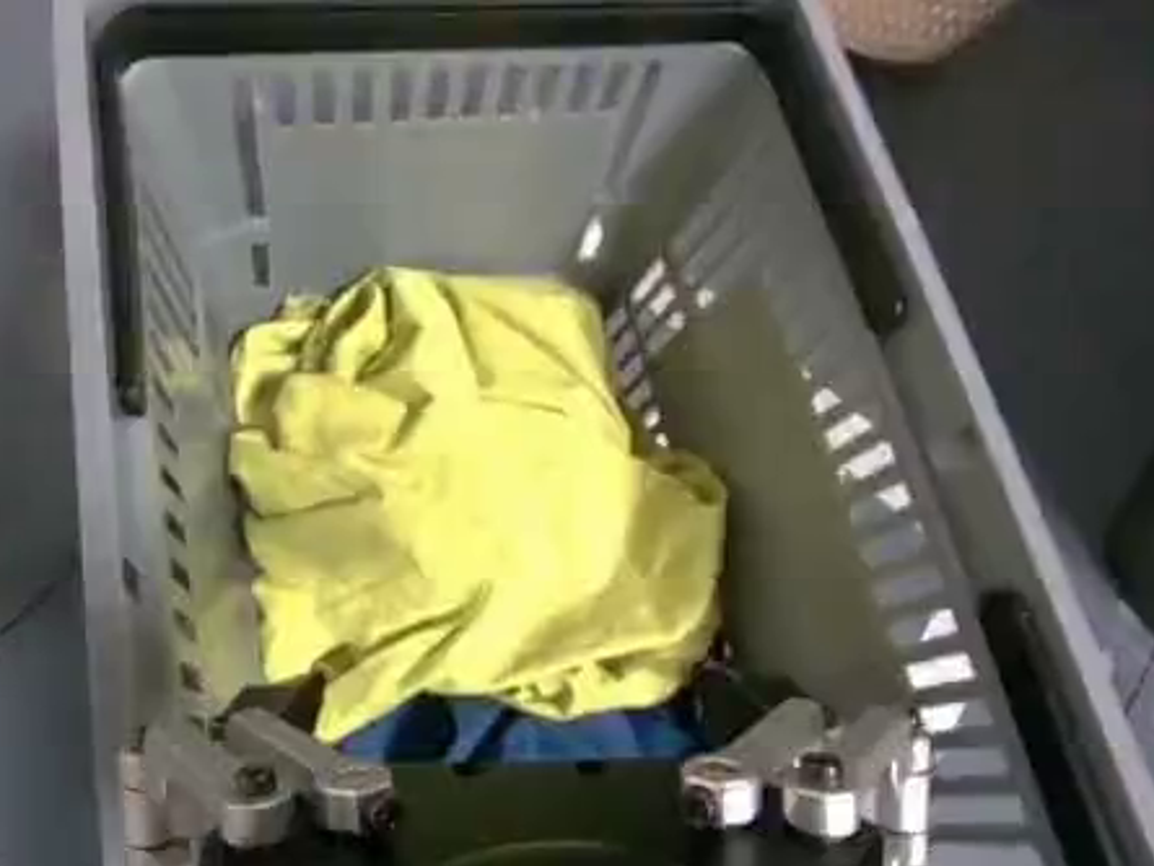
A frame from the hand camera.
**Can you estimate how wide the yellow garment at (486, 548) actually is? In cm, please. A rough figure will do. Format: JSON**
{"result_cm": 23}

